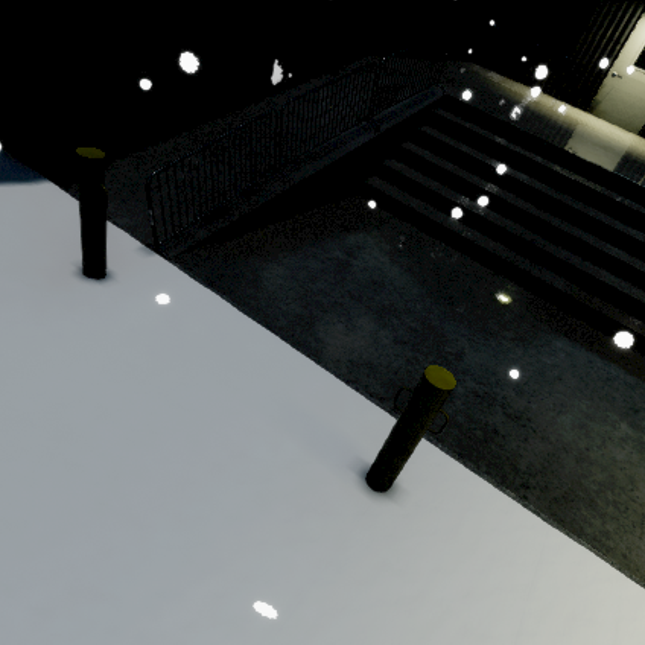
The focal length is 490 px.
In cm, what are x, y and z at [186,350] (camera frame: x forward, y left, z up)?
(425, 117, -26)

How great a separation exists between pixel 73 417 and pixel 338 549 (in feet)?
6.74

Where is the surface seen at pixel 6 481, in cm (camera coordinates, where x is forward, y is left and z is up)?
(297, 190, -97)

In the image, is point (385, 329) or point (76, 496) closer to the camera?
point (76, 496)

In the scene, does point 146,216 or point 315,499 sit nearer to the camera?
point 315,499

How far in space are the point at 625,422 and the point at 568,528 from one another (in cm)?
208

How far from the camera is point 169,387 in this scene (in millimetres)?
3893

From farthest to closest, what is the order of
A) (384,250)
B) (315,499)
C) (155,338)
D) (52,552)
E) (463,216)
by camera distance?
(463,216) > (384,250) > (155,338) > (315,499) > (52,552)

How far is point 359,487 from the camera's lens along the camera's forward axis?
360 centimetres

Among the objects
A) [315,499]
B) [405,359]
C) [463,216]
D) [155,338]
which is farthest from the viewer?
[463,216]

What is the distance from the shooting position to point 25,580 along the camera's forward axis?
8.45ft

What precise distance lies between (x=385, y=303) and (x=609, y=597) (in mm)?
3637

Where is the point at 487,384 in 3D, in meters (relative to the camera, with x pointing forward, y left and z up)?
(5.18, -1.80, -0.68)

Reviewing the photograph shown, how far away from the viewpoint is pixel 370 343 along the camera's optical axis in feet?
17.0

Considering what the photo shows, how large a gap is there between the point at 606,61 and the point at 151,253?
9.42 meters

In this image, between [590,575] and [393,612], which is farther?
[590,575]

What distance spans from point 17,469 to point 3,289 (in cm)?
186

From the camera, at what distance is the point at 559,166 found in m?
8.66

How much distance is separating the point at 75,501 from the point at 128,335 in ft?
5.18

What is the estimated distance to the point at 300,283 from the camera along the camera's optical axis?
572 cm

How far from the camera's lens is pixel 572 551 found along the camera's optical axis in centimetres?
364

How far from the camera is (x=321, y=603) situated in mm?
2860

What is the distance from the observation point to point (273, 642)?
8.63 ft
